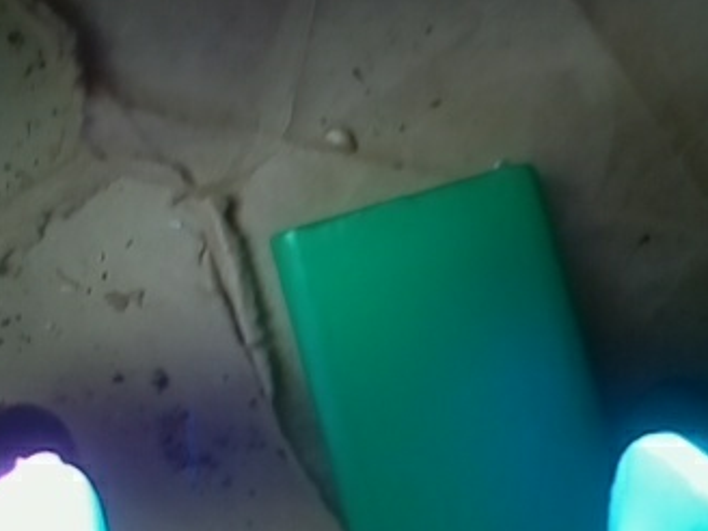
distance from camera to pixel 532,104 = 93 mm.
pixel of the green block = 443,424
